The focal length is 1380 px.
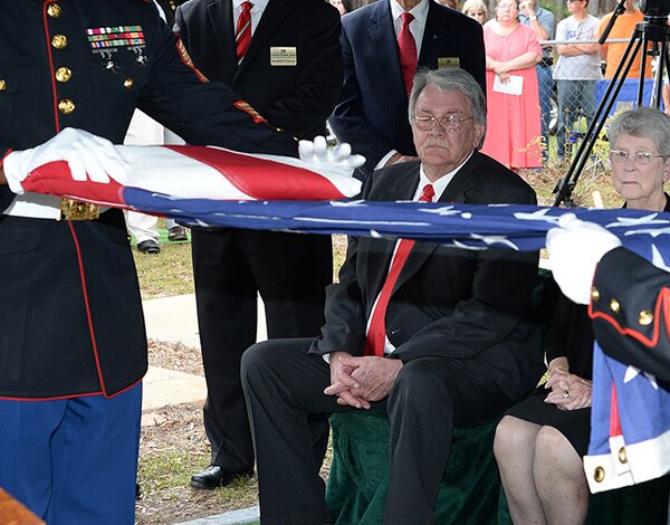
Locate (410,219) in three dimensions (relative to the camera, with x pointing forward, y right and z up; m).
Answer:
(2.37, 0.13, 0.07)

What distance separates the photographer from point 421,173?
4.32 metres

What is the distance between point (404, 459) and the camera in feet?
12.6

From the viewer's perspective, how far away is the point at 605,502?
3.75 metres

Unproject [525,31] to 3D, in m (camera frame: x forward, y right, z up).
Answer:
(11.85, 1.65, 2.00)

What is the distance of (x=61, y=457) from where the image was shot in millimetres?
2954

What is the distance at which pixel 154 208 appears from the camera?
267 cm

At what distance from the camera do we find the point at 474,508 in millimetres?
4154

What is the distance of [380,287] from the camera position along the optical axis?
427 cm

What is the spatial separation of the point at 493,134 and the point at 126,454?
897 centimetres

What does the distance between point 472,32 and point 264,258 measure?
1497 millimetres

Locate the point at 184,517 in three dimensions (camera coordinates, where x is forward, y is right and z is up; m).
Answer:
(4.80, -0.51, -0.88)

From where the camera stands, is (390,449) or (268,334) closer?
(390,449)

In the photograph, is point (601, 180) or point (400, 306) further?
point (601, 180)

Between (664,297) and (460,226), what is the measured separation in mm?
654

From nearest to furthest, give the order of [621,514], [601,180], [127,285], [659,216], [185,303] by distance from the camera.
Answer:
[659,216]
[127,285]
[621,514]
[185,303]
[601,180]

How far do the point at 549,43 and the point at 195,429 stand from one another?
21.9ft

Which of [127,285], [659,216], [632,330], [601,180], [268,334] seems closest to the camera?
[632,330]

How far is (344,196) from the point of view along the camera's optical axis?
2.84 m

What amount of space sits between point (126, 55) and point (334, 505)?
1974 mm

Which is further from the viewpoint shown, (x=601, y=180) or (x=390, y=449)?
(x=601, y=180)

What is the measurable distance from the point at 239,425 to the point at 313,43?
56.0 inches

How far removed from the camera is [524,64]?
38.1 feet
